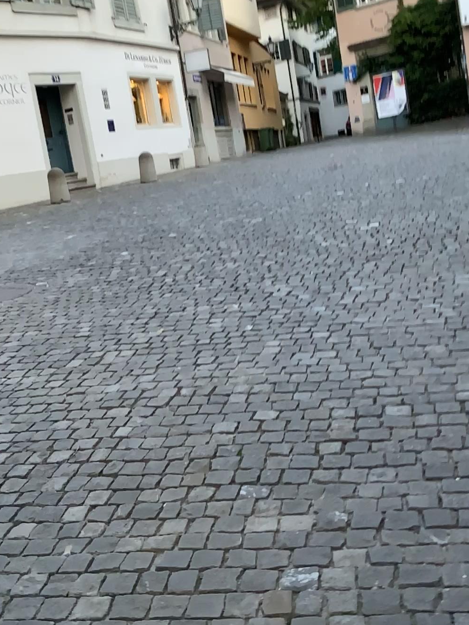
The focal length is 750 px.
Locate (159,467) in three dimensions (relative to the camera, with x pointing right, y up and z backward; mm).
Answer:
(-308, -633, -3134)

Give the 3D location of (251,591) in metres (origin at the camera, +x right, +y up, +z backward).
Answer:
(0.05, -0.80, -2.26)

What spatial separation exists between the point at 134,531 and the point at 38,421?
1.34 m

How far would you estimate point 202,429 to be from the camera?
3.45 m

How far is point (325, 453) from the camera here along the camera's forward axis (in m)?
3.01

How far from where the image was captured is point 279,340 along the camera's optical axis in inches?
176

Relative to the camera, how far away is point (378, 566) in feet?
7.43

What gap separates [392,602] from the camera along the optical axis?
6.93 ft

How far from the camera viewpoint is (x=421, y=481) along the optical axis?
8.79 feet

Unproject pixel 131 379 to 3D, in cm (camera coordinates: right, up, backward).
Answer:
(-58, -38, -426)

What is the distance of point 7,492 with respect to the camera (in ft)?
10.2

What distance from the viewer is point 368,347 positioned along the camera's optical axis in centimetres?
409

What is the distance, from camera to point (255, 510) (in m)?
2.69
